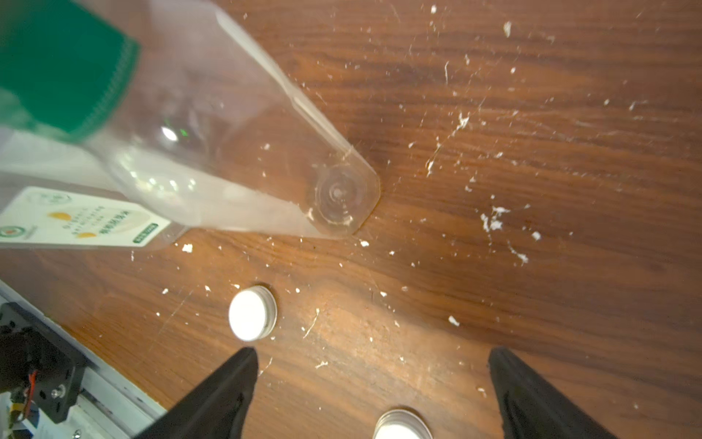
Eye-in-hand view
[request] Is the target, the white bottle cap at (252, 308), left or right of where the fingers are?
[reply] left
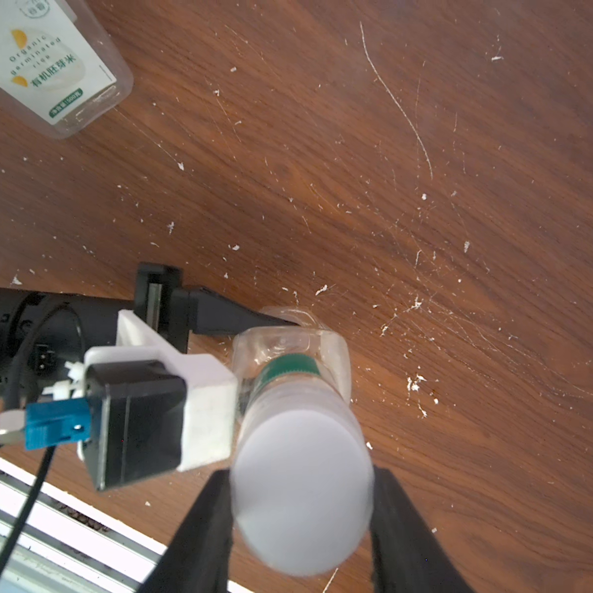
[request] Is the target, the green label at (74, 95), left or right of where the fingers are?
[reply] left
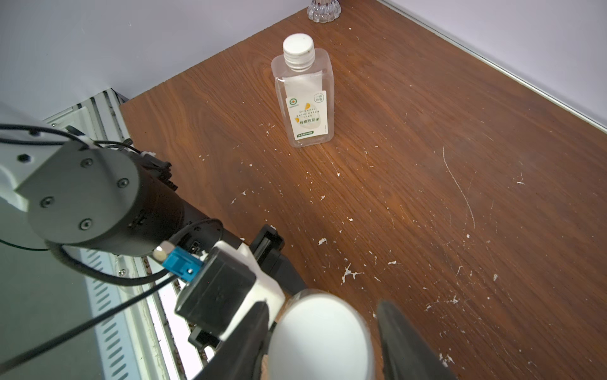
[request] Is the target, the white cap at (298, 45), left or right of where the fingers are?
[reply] left
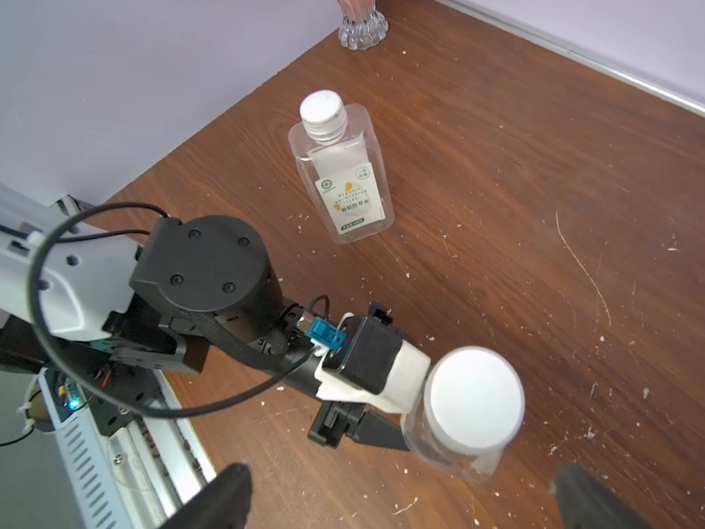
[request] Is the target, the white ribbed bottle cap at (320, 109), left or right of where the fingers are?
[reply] left
